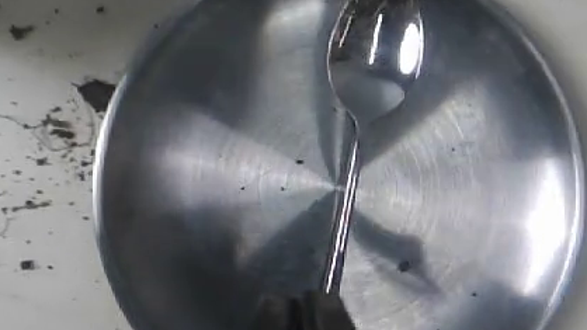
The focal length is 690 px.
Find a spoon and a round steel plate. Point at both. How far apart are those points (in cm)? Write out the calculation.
Spoon: pixel (377, 44), depth ≈ 28.4 cm
Round steel plate: pixel (226, 125), depth ≈ 29.6 cm
Difference in the image plane ≈ 7.1 cm
Depth difference = 29.6 - 28.4 = 1.2 cm
Total distance = √(difference in the image plane² + depth difference²) = √(7.1² + 1.2²) = 7.2 cm
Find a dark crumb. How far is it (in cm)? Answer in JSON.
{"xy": [17, 33], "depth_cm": 30.3}
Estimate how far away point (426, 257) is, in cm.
29.3
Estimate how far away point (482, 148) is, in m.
0.29
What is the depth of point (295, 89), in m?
0.30
